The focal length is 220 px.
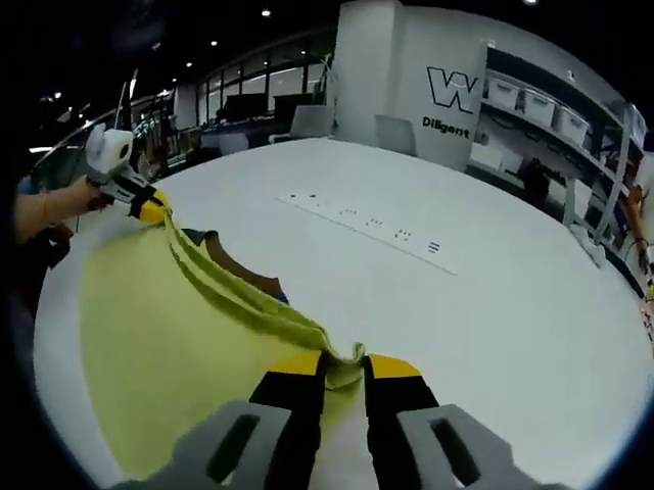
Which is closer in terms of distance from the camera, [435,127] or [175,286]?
[175,286]

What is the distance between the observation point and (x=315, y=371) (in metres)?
0.086

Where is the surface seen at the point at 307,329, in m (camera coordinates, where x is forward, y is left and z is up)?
(0.135, 0.021, -0.049)

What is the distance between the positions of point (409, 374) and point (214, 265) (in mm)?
174

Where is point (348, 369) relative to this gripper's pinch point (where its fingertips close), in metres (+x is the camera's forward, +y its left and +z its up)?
(-0.016, 0.005, -0.010)

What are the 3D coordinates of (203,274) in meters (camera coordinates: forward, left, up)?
(0.173, 0.126, -0.018)

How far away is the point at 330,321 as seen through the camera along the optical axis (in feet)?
0.527

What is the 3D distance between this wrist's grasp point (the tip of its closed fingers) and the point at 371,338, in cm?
2.7

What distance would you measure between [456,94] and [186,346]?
2618mm

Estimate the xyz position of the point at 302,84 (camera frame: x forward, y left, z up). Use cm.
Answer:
(270.9, 59.6, 285.2)

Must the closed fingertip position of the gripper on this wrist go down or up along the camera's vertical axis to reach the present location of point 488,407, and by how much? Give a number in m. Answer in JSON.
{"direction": "down", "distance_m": 0.056}

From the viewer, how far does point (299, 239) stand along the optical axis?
24.4cm

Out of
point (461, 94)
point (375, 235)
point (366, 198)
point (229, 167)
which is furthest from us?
point (461, 94)

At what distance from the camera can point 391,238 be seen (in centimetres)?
26.0

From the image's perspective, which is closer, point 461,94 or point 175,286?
point 175,286

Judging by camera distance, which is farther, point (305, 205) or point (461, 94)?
point (461, 94)

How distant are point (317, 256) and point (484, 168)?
1735 mm

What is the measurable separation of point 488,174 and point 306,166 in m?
1.634

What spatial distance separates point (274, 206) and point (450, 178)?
515 millimetres

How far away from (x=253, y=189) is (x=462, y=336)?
1.272 feet

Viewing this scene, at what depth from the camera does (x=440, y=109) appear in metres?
1.722

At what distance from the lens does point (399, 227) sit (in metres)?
0.282

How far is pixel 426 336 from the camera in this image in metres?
0.152

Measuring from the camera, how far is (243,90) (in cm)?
330.0

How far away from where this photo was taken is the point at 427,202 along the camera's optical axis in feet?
1.197

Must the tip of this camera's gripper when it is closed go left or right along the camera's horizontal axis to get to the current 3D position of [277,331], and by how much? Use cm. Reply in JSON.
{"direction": "left", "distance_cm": 5.4}

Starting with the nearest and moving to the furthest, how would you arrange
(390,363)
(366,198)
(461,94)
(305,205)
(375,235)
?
(390,363), (375,235), (305,205), (366,198), (461,94)
